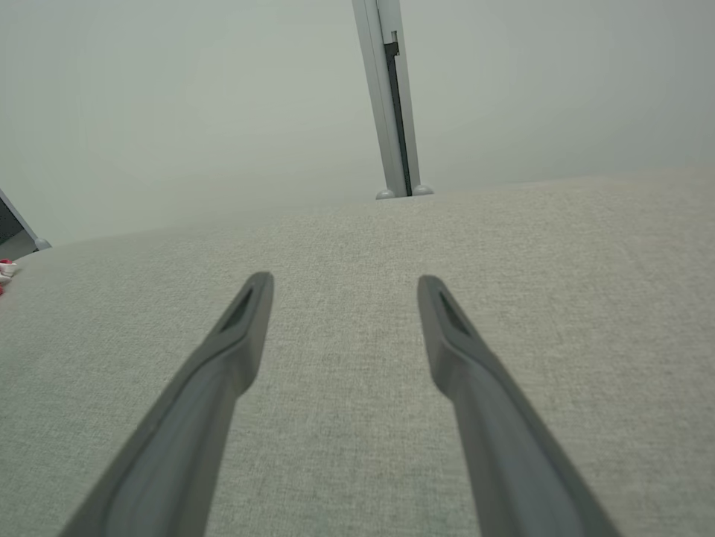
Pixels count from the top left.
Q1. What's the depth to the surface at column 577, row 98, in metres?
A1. 0.555

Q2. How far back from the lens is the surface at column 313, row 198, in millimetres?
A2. 742

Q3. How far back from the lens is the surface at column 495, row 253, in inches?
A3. 10.9

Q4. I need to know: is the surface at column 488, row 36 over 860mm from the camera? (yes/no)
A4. no

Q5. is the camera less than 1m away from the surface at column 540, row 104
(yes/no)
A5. yes

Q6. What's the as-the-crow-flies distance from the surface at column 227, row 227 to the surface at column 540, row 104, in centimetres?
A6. 51.1

